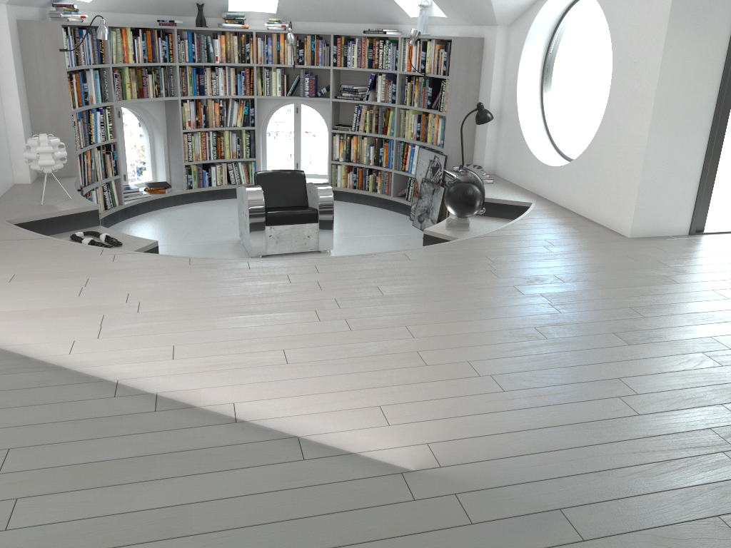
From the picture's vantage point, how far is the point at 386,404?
7.96 ft

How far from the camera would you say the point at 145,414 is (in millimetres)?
2308

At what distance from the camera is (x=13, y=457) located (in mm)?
2054

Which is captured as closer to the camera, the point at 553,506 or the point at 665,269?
the point at 553,506

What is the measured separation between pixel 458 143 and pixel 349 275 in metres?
3.49

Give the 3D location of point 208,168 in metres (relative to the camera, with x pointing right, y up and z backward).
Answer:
(-1.95, 1.08, -7.86)

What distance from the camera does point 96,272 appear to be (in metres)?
3.63

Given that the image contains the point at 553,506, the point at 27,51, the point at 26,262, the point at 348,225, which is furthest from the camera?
the point at 348,225

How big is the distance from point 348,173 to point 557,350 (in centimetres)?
549

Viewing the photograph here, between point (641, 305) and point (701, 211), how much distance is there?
1782 millimetres

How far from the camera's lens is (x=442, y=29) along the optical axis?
711 centimetres

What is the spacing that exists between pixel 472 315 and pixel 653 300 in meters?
1.09

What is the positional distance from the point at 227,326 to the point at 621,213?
10.3ft

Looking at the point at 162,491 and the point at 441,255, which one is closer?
the point at 162,491

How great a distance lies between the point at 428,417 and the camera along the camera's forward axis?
2359 mm

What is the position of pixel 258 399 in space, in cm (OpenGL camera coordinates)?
(-41, -56, -243)

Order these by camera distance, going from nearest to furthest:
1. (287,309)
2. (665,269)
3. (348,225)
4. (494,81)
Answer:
(287,309) < (665,269) < (494,81) < (348,225)

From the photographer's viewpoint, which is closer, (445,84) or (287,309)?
(287,309)

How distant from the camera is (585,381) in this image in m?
2.65

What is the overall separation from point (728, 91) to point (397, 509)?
13.4ft

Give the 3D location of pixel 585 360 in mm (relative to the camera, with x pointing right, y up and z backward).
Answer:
(983, -472, -2824)

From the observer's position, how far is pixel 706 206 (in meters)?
4.78

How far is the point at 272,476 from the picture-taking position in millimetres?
2014
